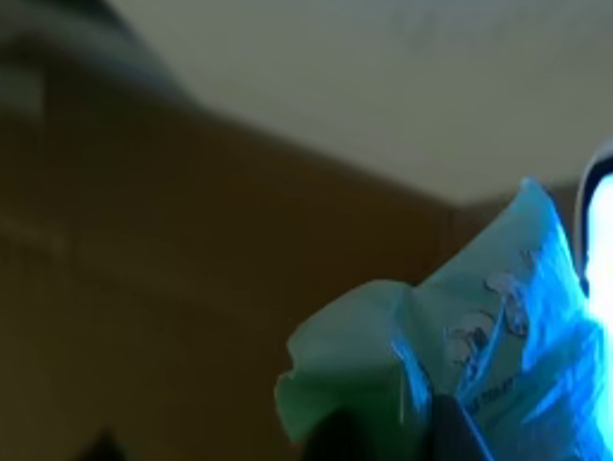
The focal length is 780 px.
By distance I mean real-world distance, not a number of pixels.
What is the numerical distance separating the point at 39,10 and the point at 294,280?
46.1cm

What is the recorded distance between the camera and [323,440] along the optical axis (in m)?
0.084

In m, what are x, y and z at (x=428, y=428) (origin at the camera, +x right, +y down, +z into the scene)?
(0.014, 0.023, 0.090)

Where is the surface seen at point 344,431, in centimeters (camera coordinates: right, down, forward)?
(0.4, 2.2, 8.6)

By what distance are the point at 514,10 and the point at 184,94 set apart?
29.70 inches

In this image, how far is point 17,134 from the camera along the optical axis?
3.232 ft

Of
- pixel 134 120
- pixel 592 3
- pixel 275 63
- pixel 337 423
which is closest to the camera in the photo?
pixel 337 423

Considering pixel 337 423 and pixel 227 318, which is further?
pixel 227 318

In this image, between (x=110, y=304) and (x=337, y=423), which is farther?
(x=110, y=304)

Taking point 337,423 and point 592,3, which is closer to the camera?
point 337,423

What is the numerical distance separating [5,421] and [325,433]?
999 mm

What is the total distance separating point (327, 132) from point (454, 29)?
0.478 metres

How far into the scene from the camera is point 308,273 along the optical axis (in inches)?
39.08

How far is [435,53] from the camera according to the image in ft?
1.214

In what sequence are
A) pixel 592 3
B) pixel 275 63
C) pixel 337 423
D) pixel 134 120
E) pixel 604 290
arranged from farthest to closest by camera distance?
pixel 134 120
pixel 275 63
pixel 592 3
pixel 604 290
pixel 337 423

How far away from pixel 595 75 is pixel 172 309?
75.9 cm

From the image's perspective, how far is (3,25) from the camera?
97.8 cm

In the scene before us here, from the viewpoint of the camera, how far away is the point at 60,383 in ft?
3.250

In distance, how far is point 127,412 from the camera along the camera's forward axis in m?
0.990

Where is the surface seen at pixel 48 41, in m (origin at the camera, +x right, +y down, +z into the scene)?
(-0.318, -0.235, 0.979)

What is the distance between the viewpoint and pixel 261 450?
3.251 ft

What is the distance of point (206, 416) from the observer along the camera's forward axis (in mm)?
991

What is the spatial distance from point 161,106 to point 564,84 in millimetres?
719
